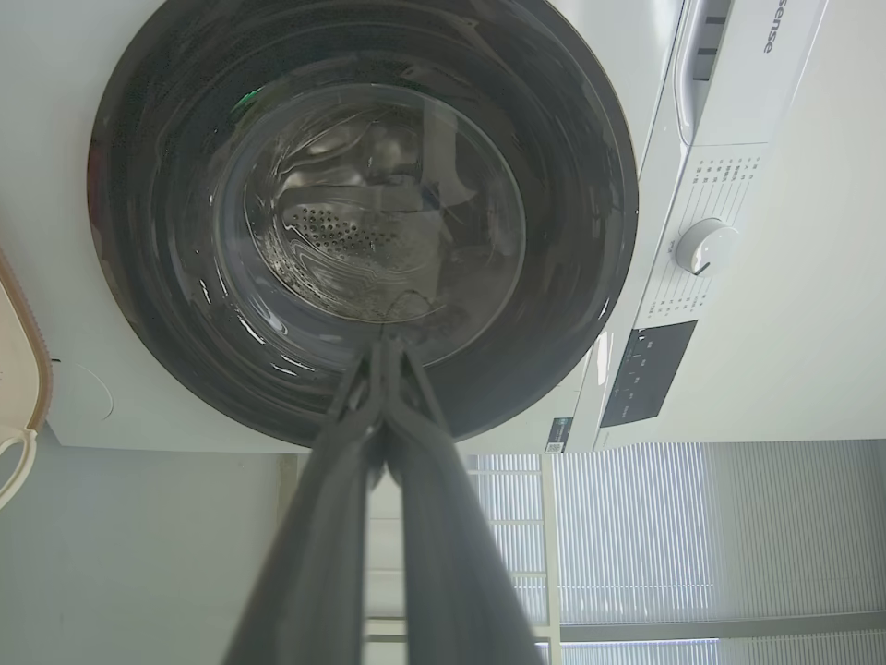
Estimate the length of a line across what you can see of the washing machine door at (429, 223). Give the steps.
Actual size ~ 48.9 cm
Opposite edges: (90, 223), (635, 223)
Size in the image = 635 - 90 = 545 px
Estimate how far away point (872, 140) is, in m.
0.416
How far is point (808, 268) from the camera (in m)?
0.494
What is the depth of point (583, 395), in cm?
56.1
